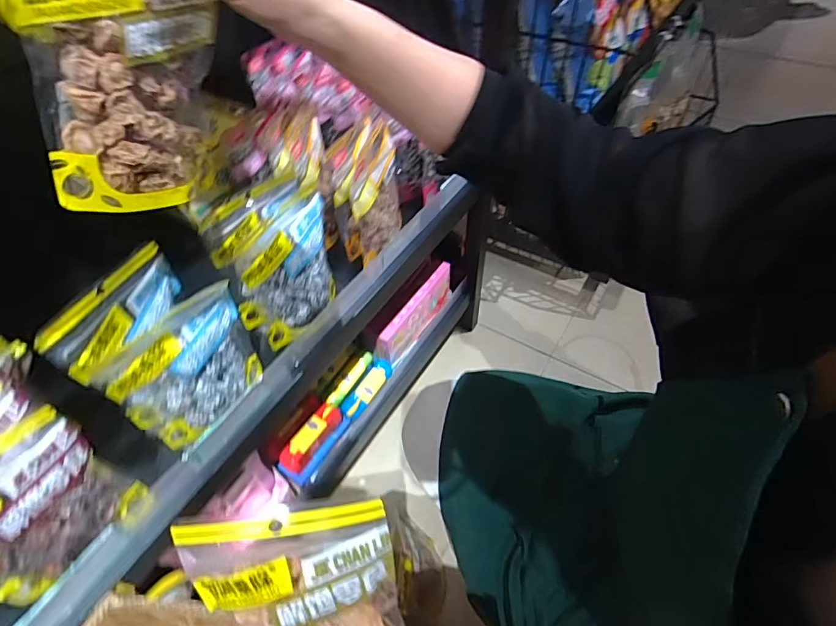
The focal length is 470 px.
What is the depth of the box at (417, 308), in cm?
79.8
